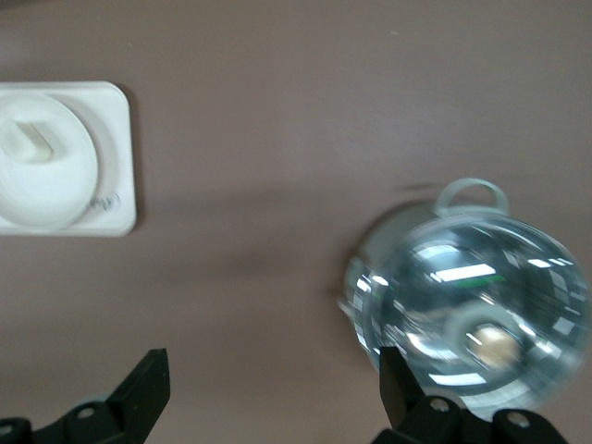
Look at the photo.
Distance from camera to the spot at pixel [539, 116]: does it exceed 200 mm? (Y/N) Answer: Y
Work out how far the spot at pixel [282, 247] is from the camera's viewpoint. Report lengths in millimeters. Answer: 531 mm.
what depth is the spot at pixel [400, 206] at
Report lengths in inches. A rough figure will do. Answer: The depth is 20 in.
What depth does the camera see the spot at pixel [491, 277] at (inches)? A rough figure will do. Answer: I'd say 18 in.
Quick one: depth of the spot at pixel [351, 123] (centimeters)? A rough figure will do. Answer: It's about 49 cm away.
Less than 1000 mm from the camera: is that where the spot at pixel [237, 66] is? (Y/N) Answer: Y
